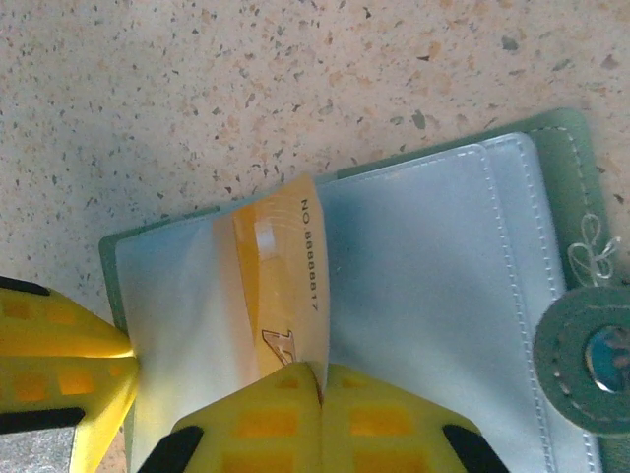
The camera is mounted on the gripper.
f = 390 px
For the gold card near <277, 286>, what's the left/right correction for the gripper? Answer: 0.5 inches to the left
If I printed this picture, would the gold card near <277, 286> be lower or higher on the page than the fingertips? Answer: Higher
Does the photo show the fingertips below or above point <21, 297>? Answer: Below
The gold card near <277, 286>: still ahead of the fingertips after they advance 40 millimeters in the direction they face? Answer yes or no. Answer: No
